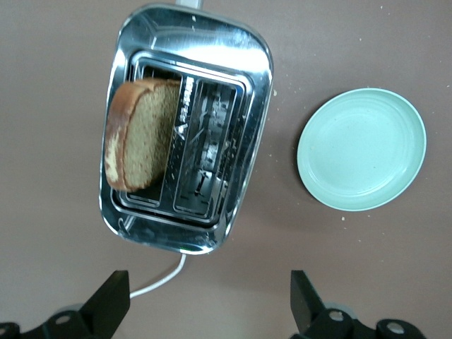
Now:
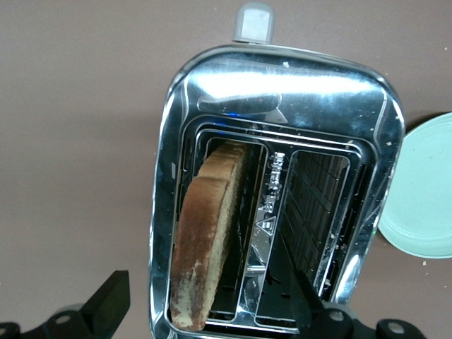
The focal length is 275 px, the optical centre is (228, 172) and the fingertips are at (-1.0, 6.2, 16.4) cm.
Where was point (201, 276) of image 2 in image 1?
[122, 137]
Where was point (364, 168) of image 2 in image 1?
[246, 96]
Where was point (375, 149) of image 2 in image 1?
[251, 81]
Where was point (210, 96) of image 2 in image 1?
[146, 36]
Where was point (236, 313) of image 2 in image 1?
[160, 200]
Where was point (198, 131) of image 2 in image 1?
[137, 60]
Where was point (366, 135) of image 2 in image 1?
[245, 71]
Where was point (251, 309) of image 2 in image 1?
[170, 196]
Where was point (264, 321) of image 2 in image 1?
[181, 210]
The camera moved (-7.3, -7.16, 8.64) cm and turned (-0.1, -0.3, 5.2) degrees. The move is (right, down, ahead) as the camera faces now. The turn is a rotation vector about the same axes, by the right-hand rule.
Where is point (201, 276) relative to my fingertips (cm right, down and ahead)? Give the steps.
In image 1: (122, 137)
Lens distortion: small
Corrected for the turn = (122, 137) rotated by (0.1, 0.3, -5.2) degrees = (121, 146)
Shift in y = 146 - 276 = -130 px
Pixels from centre = 146 - 172 = -26 px
Depth = (focal length * move down - pixels from centre * move ahead) / shift = (275 * (-7.16) - (-26) * 8.64) / (-130) = (-1969 - (-224.64)) / (-130) = -1744.36 / (-130) = 13.4 cm
Right of the camera = (x - centre x) * depth / focal length = (201 - 228) * 13.4 / 275 = -1.3 cm
Down from the camera = (y - centre y) * depth / focal length = (276 - 172) * 13.4 / 275 = 5.1 cm
Offset = (right, down, depth) - fingertips = (-1.3, 5.1, 13.4) - (-1.0, 6.2, 16.4) = (-0.3, -1.1, -3.0) cm
Would the fingertips close on that exact spot? maybe
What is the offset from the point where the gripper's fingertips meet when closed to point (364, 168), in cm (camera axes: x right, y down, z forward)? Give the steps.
In image 1: (246, 96)
Lens distortion: small
Corrected for the turn = (246, 96) rotated by (0.1, 0.3, -5.2) degrees = (240, 94)
Shift in x = 240 - 364 = -124 px
Pixels from centre = 240 - 228 = 12 px
Depth = (focal length * move right - pixels from centre * move ahead) / shift = (275 * (-7.3) - 12 * 8.64) / (-124) = (-2007.5 - 103.68) / (-124) = -2111.18 / (-124) = 17.0 cm
Right of the camera = (x - centre x) * depth / focal length = (364 - 228) * 17.0 / 275 = 8.4 cm
Down from the camera = (y - centre y) * depth / focal length = (168 - 172) * 17.0 / 275 = -0.2 cm
Offset = (right, down, depth) - fingertips = (8.4, -0.2, 17.0) - (-1.0, 6.2, 16.4) = (9.4, -6.4, 0.6) cm
Would the fingertips close on that exact spot? no
